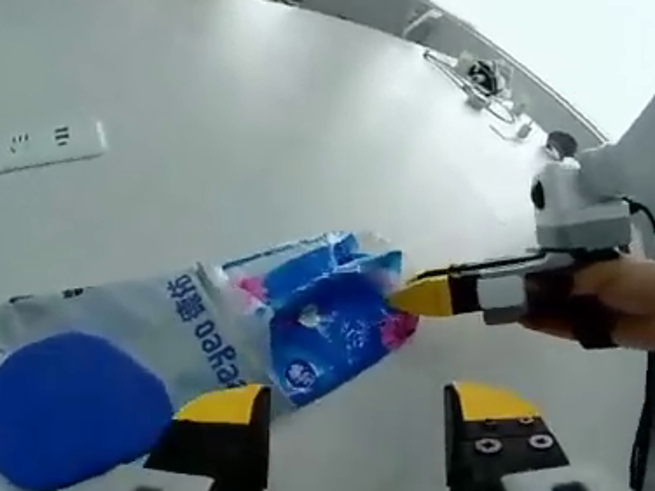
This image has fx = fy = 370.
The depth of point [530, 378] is 30.2 cm.
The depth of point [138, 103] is 32.4 cm.
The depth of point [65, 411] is 13.3 cm.
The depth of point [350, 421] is 21.3 cm.
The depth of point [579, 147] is 159.8 cm.
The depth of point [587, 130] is 153.8 cm.
